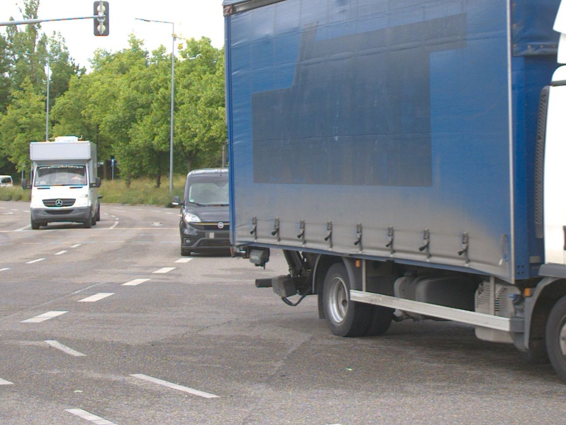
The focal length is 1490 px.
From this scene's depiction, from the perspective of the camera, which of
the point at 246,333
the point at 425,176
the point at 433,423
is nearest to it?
the point at 433,423

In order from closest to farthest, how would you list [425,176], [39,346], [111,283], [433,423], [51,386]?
1. [433,423]
2. [51,386]
3. [425,176]
4. [39,346]
5. [111,283]

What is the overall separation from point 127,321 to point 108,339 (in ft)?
7.59

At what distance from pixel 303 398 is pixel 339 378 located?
1149mm

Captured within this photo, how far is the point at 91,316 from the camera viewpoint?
18349 millimetres

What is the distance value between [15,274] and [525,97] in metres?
15.9

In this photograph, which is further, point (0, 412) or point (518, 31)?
point (518, 31)

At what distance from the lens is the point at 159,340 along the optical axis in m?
15.4

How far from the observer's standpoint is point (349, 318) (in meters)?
15.3

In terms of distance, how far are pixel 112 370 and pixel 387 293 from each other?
332 cm

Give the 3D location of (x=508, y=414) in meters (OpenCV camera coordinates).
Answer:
(1.56, 1.39, 10.40)

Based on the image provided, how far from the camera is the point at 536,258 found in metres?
11.8

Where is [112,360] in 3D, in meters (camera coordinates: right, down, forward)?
(-1.56, 1.35, 13.64)

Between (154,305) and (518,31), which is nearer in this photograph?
(518,31)

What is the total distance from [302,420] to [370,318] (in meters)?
5.52

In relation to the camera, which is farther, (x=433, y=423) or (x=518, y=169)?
(x=518, y=169)

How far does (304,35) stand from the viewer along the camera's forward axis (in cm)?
1564

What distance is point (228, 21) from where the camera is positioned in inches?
693

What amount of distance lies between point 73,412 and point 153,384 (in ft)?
4.79

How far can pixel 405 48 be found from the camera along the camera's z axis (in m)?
13.4

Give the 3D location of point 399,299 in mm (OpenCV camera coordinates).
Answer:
(1107, 820, 14247)

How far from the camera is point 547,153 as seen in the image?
11.7 meters

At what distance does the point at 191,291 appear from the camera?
22.4m
